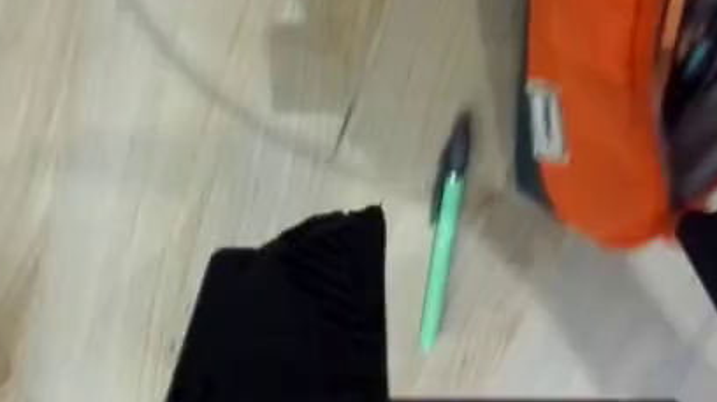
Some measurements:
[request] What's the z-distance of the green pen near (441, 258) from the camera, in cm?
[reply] 35.5 cm
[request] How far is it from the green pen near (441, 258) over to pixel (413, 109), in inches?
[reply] 3.4 in
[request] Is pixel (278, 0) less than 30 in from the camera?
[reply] yes
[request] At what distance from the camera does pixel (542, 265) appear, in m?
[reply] 0.363 m
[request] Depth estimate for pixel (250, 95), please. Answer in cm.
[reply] 32.7 cm
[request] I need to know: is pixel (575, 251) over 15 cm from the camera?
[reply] yes
